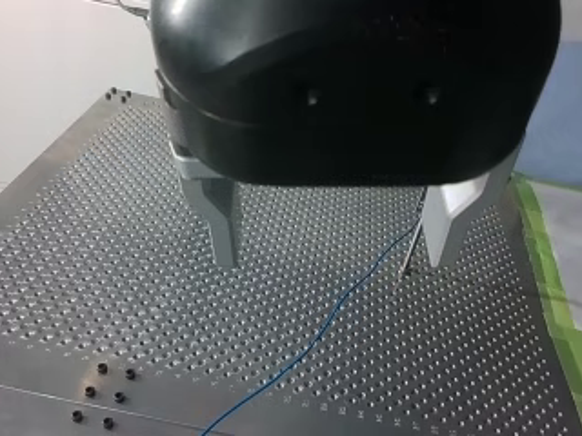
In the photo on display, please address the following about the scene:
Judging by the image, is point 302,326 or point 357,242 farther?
point 357,242

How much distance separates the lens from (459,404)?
615 millimetres

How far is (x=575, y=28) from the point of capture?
5.108 ft

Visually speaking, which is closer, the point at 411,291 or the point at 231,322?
the point at 231,322

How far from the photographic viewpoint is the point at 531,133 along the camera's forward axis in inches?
51.32

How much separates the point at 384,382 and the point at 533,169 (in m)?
0.821

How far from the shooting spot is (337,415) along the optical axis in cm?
57.8

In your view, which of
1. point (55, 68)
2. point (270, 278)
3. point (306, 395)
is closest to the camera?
point (306, 395)

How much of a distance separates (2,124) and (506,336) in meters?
1.646

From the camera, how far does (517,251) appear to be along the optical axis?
2.902 ft

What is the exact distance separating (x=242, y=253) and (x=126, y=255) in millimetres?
155

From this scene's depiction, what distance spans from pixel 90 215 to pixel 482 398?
569 mm

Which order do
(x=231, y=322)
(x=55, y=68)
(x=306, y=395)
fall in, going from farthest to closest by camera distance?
(x=55, y=68), (x=231, y=322), (x=306, y=395)

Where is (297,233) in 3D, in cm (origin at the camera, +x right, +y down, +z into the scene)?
(1.0, 2.3, 83.1)

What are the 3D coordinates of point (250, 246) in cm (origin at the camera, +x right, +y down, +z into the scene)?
(-5.9, 4.0, 78.8)

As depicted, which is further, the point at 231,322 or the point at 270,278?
the point at 270,278

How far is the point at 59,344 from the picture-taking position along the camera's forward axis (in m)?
0.596

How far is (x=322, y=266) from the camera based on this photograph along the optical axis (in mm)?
776

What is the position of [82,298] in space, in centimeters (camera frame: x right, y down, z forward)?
(-24.7, 9.6, 65.5)

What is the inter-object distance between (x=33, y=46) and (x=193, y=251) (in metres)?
1.166

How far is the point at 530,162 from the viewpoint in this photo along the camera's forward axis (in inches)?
49.75

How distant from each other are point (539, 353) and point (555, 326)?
71mm

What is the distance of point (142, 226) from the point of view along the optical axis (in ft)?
2.578
